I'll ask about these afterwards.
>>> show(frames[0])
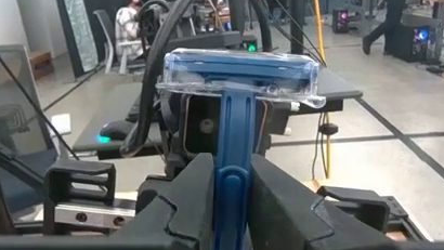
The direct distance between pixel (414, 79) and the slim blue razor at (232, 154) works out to 4.61 meters.
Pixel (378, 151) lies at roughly 2.68 meters from the camera.
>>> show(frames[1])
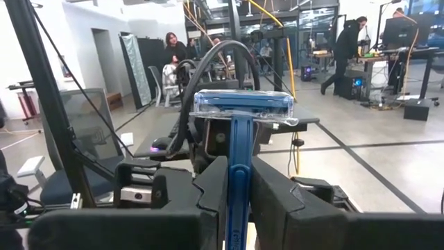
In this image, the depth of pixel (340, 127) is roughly 3.36 meters.
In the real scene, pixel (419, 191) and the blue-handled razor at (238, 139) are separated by 2.56 meters, point to point.
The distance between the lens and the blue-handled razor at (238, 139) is 0.09 meters.
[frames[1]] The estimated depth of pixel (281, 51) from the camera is 1.21 meters.
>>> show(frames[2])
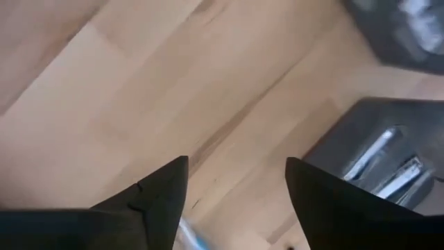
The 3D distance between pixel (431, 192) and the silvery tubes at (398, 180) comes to 0.06 meters.
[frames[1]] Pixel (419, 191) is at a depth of 1.92 meters.
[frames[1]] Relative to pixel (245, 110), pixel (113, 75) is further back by 5.37 meters.
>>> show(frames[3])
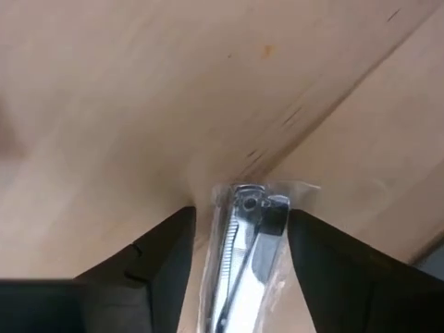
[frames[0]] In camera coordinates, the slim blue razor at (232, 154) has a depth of 0.09 meters.
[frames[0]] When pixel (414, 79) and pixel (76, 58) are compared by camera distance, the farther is pixel (76, 58).
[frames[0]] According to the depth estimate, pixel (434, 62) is 4.47 meters from the camera.
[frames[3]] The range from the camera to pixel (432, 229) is 0.12 meters.
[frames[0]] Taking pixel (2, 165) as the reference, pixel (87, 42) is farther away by 4.40 meters.
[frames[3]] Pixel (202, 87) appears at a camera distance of 0.09 meters.
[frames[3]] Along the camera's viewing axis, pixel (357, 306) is 0.06 meters out.
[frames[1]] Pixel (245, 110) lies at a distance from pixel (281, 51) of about 1.23 meters.
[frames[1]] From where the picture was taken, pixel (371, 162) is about 2.41 meters away.
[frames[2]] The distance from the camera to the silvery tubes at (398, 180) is 0.25 meters.
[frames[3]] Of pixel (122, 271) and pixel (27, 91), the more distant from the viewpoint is pixel (27, 91).
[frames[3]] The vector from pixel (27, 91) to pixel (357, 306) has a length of 0.10 meters.
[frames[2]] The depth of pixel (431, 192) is 0.28 meters.
